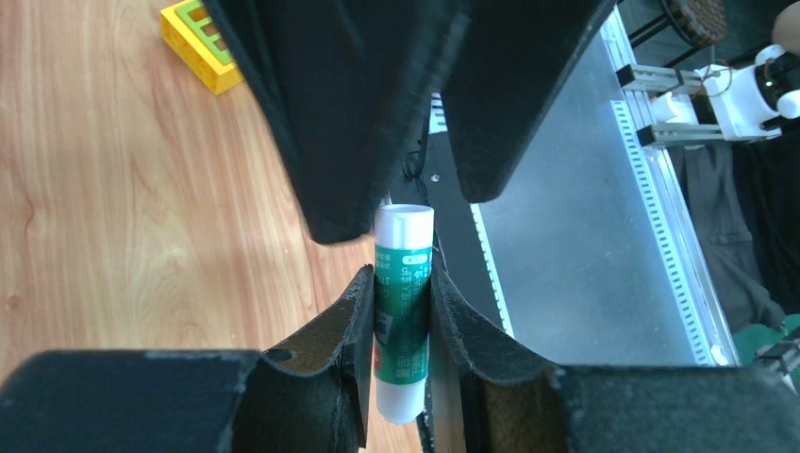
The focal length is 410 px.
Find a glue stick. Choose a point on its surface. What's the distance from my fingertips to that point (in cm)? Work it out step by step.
Where the fingertips would meet: pixel (403, 278), depth ~ 14.9 cm
Glue stick: pixel (404, 221), depth ~ 12.7 cm
Forward = object depth - fingertip depth = 12.7 - 14.9 = -2.2 cm
Right of the fingertips ~ 0.0 cm
Down from the fingertips ~ -2.0 cm
Distance = sqrt(forward**2 + right**2 + down**2) = sqrt((-2.2)**2 + 0.0**2 + (-2.0)**2) = 3.0 cm
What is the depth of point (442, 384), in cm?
8.4
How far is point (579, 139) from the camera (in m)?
0.589
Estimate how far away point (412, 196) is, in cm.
42.2
